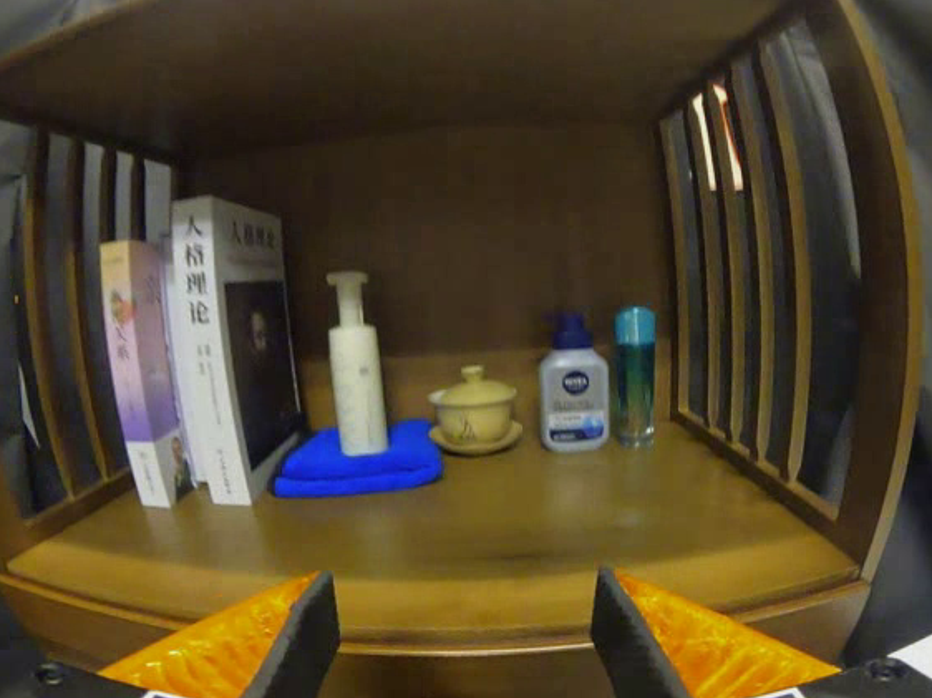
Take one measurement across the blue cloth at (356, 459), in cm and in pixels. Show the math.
Actual size ≈ 13.1 cm
Edge pixels: (278, 468), (438, 450)
Apparent size = √((438 - 278)² + (468 - 450)²) = 161 px
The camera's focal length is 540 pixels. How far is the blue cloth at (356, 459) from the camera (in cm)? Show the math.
Distance from the camera = focal length · actual size / apparent size = 540 · 13.1 / 161 = 43.9 cm
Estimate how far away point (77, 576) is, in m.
0.255
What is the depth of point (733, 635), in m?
0.098
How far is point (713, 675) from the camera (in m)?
0.084
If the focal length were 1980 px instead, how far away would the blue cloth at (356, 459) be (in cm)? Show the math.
Distance from the camera = focal length · actual size / apparent size = 1980 · 13.1 / 161 = 161.1 cm
